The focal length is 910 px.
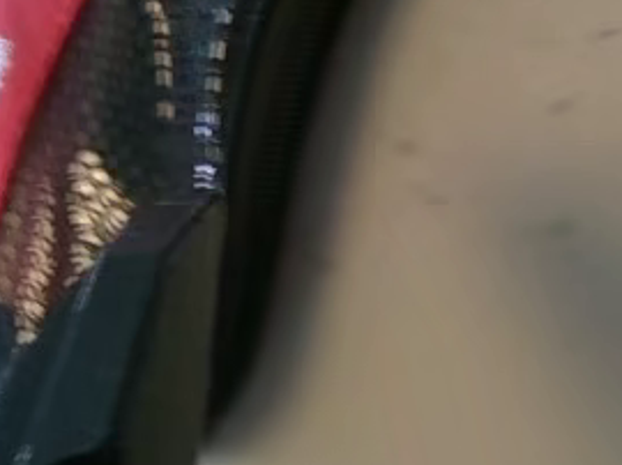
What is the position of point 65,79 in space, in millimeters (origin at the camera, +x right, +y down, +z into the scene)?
(-52, -33, 195)

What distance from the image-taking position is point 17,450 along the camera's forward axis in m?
0.078

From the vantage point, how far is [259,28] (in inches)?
6.76

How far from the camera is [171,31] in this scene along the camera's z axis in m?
0.181

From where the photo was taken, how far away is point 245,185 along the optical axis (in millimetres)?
178

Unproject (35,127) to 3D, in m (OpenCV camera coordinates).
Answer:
(-0.060, -0.023, 0.200)

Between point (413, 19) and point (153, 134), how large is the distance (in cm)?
5.9

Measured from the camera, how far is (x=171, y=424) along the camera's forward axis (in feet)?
0.319

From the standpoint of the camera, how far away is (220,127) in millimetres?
175

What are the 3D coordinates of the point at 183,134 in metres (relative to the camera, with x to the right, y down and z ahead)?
(-0.025, -0.019, 0.179)

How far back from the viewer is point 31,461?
3.02 inches

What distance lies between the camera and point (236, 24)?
6.81 inches

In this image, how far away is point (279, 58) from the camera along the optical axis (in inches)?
6.92
